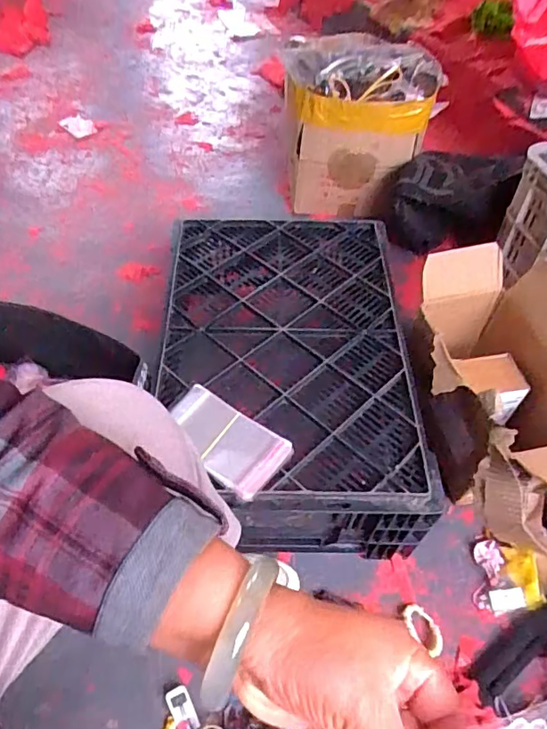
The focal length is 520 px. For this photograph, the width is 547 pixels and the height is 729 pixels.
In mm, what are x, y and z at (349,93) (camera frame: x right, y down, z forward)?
(162, -575, 1170)

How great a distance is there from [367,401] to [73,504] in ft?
1.782

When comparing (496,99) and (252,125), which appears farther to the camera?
(252,125)

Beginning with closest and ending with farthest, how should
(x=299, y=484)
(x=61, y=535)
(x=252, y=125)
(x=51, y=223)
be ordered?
(x=61, y=535), (x=299, y=484), (x=51, y=223), (x=252, y=125)

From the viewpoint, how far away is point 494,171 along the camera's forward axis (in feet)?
3.830

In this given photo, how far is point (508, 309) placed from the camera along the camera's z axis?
34.41 inches

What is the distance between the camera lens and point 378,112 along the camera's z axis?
1.113 m

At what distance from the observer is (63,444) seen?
0.906ft

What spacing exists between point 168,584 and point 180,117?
1675 millimetres

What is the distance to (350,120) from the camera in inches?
44.39

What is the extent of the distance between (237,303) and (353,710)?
703 millimetres

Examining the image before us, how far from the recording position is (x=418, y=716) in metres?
0.239

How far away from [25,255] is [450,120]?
44.95 inches

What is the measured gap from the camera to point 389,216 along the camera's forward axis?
117.8 centimetres

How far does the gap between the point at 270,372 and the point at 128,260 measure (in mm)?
596

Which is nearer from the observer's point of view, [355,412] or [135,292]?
[355,412]

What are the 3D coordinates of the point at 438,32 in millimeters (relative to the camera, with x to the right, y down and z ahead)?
(460, -924, 1551)

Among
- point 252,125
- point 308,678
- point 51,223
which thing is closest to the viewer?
point 308,678

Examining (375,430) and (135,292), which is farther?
(135,292)

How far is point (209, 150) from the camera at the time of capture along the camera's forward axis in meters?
1.549

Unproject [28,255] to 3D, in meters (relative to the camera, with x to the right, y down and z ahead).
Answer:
(-0.595, -0.263, 1.281)

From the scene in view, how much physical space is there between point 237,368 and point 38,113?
1430 millimetres

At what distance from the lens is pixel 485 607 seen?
2.418 feet
